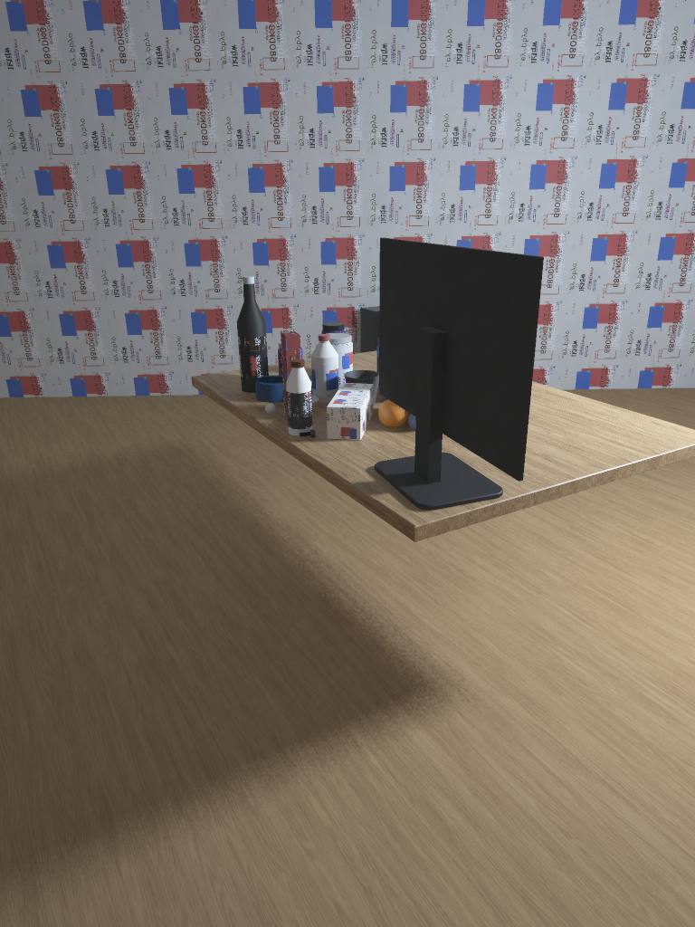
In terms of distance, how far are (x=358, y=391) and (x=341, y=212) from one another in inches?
100.92

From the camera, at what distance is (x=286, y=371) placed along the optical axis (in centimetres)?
154.8

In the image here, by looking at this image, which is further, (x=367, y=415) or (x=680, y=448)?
(x=367, y=415)

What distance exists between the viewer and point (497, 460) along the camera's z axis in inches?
40.19

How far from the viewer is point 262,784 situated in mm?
1393

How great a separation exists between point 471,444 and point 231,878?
0.888 m

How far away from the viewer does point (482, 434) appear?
1.049 m

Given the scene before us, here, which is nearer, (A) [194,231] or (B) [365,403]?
(B) [365,403]

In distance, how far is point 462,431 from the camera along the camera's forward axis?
1.106 meters

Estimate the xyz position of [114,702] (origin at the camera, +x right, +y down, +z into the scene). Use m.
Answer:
(-0.568, 0.582, 1.626)

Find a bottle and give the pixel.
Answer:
[324,370]

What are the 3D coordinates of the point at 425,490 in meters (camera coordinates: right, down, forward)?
(0.138, 0.047, 1.173)

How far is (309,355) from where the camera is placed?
407.6 cm

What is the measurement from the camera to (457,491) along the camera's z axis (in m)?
1.168

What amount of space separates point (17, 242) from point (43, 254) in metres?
0.154

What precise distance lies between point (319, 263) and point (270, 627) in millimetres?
2562

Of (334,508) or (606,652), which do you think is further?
(334,508)

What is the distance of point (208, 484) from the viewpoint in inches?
112.32
